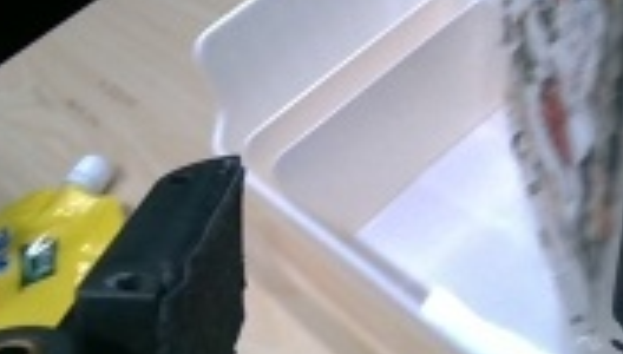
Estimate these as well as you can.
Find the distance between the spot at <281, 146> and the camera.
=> ~13in
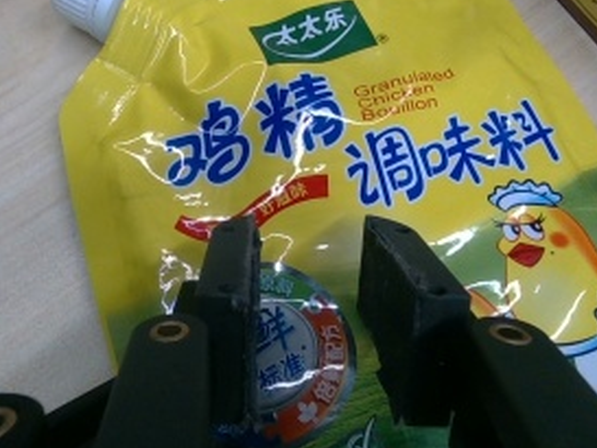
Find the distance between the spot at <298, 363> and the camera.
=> ~4in
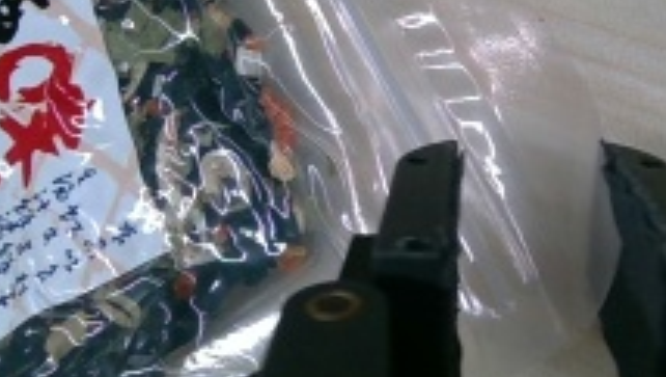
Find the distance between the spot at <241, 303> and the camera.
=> ~5in
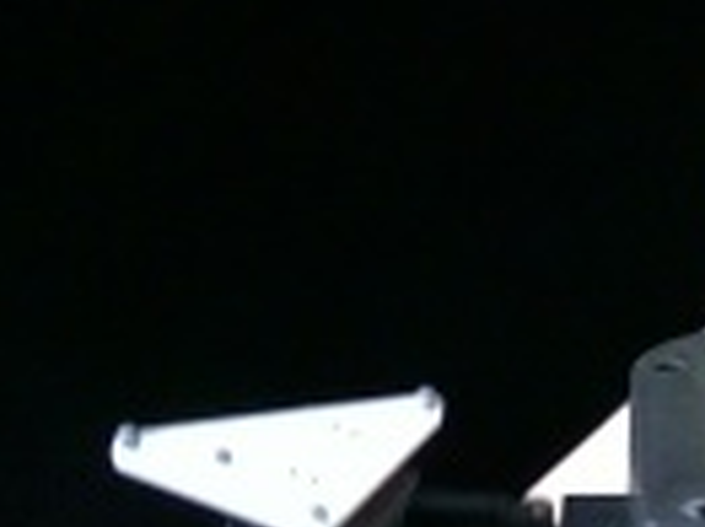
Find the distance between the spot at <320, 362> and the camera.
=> ~45in
